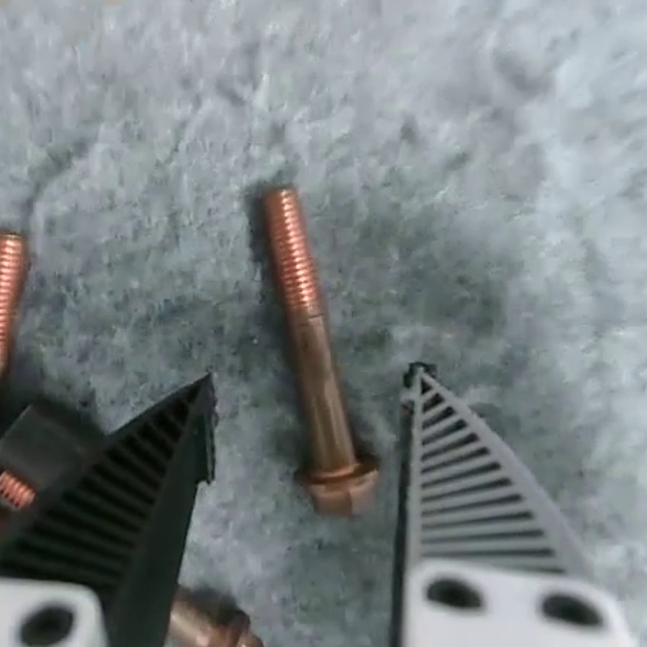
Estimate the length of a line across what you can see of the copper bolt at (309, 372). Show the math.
Physical size ≈ 7.0 cm
Edge pixels: (263, 215), (352, 514)
Size in the image = sqrt((352 - 263)^2 + (514 - 215)^2) = 312 px
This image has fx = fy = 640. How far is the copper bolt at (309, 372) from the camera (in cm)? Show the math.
Depth = focal length * physical size / size in the image = 640 * 7.0 / 312 = 14.4 cm
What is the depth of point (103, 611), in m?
0.077
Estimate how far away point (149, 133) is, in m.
0.148
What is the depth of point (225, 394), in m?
0.152
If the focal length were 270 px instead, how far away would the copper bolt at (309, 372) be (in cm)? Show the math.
Depth = focal length * physical size / size in the image = 270 * 7.0 / 312 = 6.1 cm
